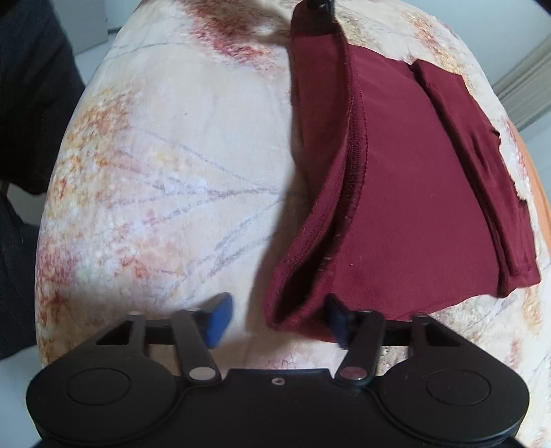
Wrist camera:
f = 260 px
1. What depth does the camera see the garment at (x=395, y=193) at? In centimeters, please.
Estimated at 23.5 centimeters.
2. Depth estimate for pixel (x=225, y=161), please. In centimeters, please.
That's 19.5 centimeters.
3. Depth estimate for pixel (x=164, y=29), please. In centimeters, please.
That's 21.1 centimeters.
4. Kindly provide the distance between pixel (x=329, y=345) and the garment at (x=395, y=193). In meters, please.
Roughly 0.157 meters.
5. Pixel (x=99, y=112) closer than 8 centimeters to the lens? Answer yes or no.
No
